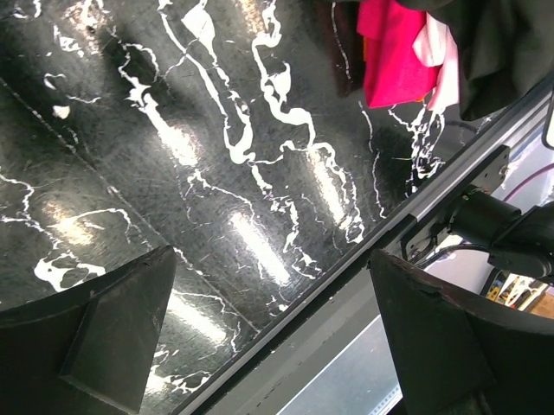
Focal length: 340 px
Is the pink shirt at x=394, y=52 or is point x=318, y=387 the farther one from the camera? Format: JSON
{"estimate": "point x=318, y=387"}
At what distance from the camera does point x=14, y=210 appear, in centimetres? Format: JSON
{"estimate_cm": 16.5}
